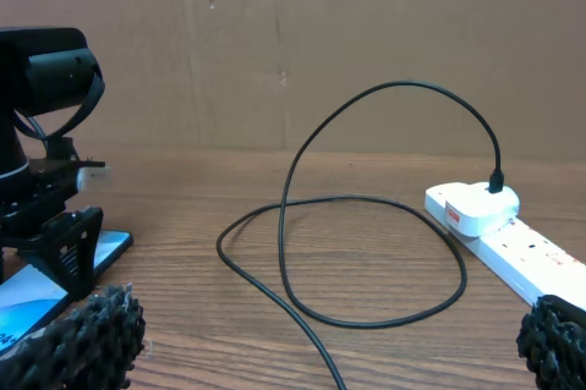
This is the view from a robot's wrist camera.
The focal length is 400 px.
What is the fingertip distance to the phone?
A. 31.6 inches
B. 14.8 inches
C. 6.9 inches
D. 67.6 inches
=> B.
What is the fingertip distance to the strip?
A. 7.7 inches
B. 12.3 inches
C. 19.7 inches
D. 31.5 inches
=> B.
